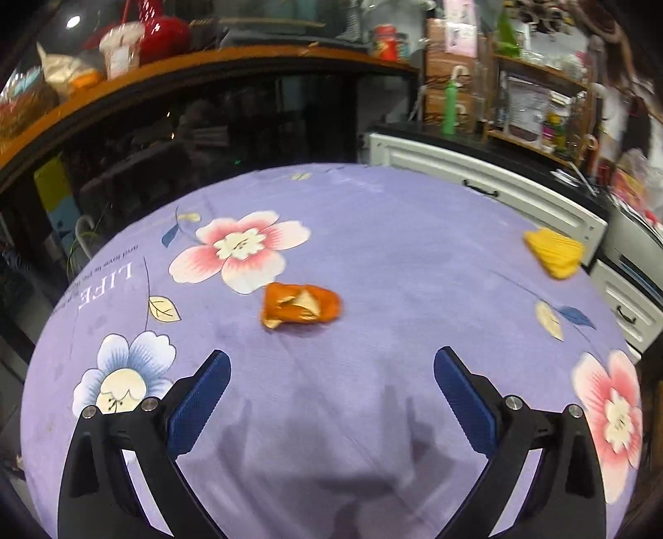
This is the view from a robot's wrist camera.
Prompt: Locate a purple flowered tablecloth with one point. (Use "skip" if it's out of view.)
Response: <373, 257>

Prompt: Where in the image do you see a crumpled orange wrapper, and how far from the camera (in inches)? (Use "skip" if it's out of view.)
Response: <301, 307>, 7.1 inches

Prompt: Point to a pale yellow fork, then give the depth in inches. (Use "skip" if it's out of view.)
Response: skip

